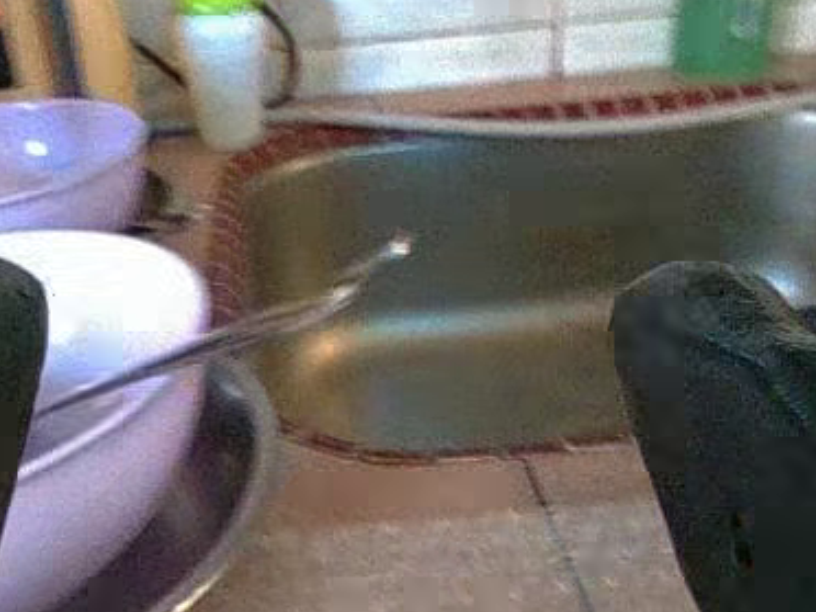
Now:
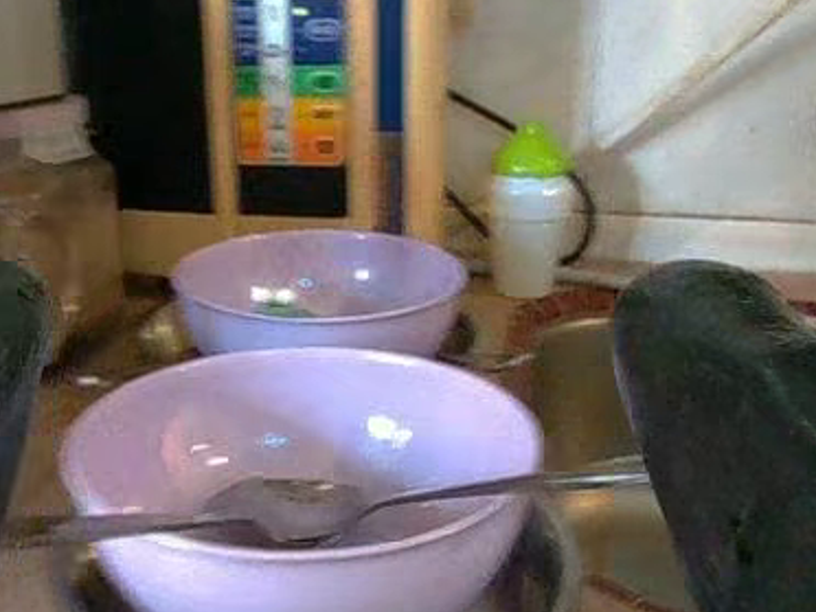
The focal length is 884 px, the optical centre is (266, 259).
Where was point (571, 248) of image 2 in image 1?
[277, 89]
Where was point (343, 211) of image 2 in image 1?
[9, 81]
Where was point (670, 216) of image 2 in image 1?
[370, 41]
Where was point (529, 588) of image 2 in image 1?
[227, 464]
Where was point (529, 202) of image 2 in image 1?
[221, 43]
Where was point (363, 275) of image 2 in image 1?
[33, 149]
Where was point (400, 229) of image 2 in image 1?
[77, 91]
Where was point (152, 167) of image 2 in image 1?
out of view
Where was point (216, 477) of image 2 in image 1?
out of view
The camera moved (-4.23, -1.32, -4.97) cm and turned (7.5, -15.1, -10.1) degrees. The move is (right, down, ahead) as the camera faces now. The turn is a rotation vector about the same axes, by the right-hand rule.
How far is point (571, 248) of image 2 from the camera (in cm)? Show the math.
Match in image 1: (277, 89)
Lens distortion: small
Without the rotation = (277, 89) rotated by (-7.5, 15.1, 10.1) degrees = (534, 228)
Parallax in x = 534 - 571 = -37 px
Pixels from centre = 534 - 266 = 268 px
Depth = (focal length * move right - pixels from centre * move ahead) / parallax = (884 * (-4.23) - 268 * (-4.97)) / (-37) = (-3739.32 - (-1331.96)) / (-37) = -2407.36 / (-37) = 65.1 cm
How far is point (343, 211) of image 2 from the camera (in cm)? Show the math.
Match in image 1: (9, 81)
Lens distortion: small
Without the rotation = (9, 81) rotated by (-7.5, 15.1, 10.1) degrees = (274, 183)
Parallax in x = 274 - 343 = -69 px
Pixels from centre = 274 - 266 = 8 px
Depth = (focal length * move right - pixels from centre * move ahead) / parallax = (884 * (-4.23) - 8 * (-4.97)) / (-69) = (-3739.32 - (-39.76)) / (-69) = -3699.56 / (-69) = 53.6 cm
